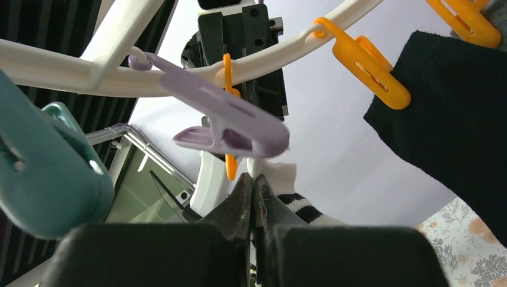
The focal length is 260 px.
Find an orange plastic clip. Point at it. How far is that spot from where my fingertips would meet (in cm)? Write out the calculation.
Where the fingertips would meet: pixel (254, 178), depth ≈ 14.9 cm
Orange plastic clip: pixel (358, 55), depth ≈ 14.6 cm
Forward = object depth - fingertip depth = 14.6 - 14.9 = -0.3 cm
Right of the fingertips ≈ 5.9 cm
Down from the fingertips ≈ -7.0 cm
Total distance = √(forward² + right² + down²) = √((-0.3)² + 5.9² + (-7.0)²) = 9.2 cm
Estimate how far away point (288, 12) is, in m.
0.66
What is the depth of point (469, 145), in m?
0.14
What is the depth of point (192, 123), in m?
0.88
